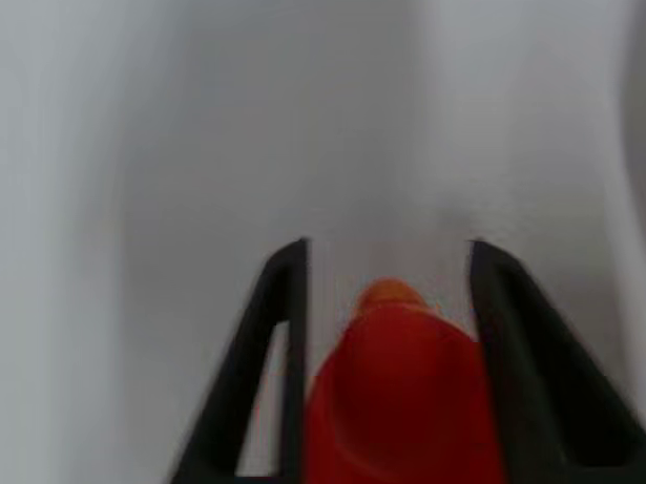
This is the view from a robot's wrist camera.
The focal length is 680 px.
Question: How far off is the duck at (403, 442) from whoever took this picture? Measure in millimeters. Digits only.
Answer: 104

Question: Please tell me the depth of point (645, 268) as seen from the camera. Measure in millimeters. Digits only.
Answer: 143

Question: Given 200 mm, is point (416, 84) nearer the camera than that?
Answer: yes

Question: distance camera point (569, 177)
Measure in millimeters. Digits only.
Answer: 152

